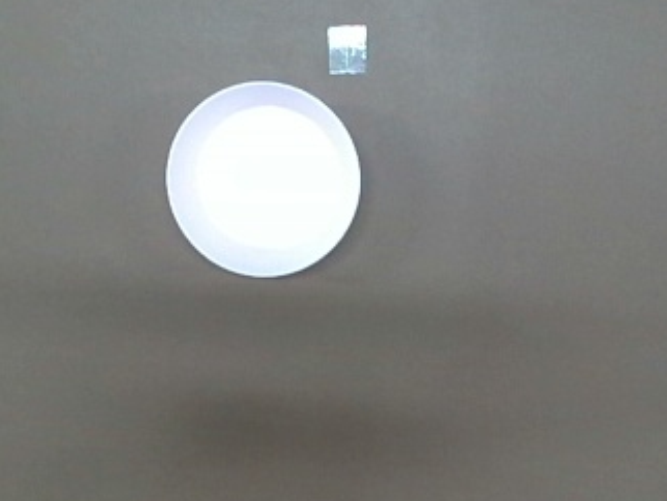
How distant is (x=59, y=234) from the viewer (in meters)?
0.548

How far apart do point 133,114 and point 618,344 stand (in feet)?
1.207

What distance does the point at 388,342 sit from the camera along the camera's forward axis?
22.10 inches

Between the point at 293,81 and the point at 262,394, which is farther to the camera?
the point at 262,394

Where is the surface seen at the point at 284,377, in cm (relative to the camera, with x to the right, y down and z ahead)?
(-3.5, 9.1, 56.6)

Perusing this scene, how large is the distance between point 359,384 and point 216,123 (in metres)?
0.205

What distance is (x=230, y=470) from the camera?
0.576m

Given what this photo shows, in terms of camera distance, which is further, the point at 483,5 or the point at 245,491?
the point at 245,491

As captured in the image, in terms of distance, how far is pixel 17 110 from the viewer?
0.534 m

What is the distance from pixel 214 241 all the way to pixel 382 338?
134 mm

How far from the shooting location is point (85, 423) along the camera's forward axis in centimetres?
57.1

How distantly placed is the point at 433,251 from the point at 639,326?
0.506 ft

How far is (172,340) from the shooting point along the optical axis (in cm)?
56.1

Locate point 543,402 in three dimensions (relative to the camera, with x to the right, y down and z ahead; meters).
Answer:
(0.150, 0.109, 0.568)

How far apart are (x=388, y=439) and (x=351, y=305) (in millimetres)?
103

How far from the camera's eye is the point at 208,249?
0.530 metres

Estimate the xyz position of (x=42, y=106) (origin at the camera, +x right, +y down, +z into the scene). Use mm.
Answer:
(-192, -95, 534)

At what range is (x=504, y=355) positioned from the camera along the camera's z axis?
56.2 cm

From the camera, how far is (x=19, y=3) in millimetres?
522

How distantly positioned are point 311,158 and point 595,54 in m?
0.196

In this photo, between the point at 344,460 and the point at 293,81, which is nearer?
the point at 293,81
